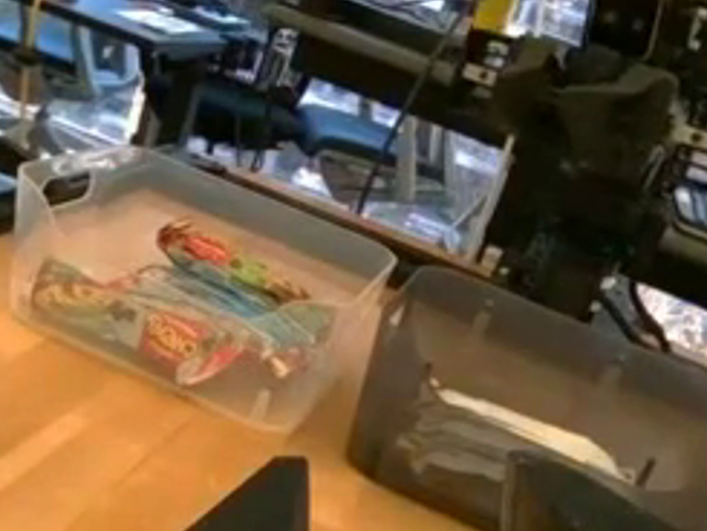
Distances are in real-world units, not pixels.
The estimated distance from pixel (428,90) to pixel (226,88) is 1.5 metres.
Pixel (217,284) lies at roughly 0.6 metres from the camera.
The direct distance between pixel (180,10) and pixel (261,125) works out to 0.4 metres.
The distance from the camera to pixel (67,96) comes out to 3.0 metres.
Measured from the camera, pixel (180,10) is 2.4 metres away.
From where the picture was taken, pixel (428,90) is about 1.1 metres away.
